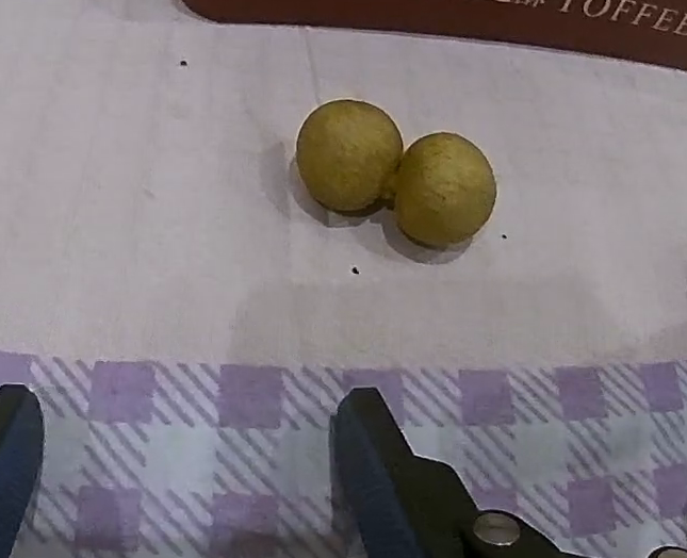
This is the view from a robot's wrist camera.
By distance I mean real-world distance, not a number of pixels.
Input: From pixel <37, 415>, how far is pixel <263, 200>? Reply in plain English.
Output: Taking depth into account, pixel <37, 415> and pixel <263, 200> are 0.071 m apart.
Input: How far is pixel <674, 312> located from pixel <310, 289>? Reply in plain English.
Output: The estimated distance from pixel <310, 289> to pixel <674, 312> is 0.101 m.
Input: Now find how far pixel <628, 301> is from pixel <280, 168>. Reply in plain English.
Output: distance from pixel <280, 168> to pixel <628, 301> is roughly 0.097 m
